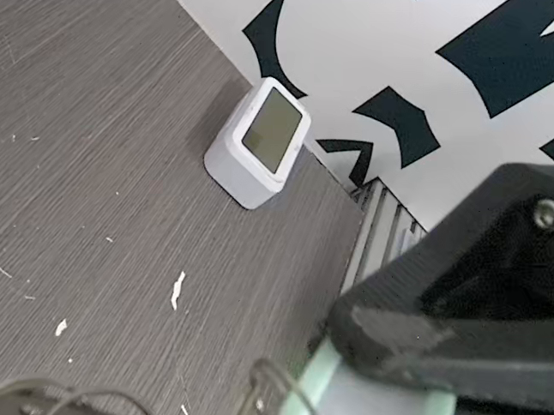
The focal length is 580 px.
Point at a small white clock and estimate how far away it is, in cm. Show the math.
Position in the image: (254, 149)
Edges: (231, 116), (289, 171)
Size in pixels = √((289 − 231)² + (171 − 116)²) = 80 px
Real size ≈ 7.9 cm
Distance from the camera = focal length × real size / size in pixels = 580 × 7.9 / 80 = 57.3 cm
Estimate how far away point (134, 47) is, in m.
0.594
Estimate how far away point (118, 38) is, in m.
0.585
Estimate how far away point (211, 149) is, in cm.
57.5
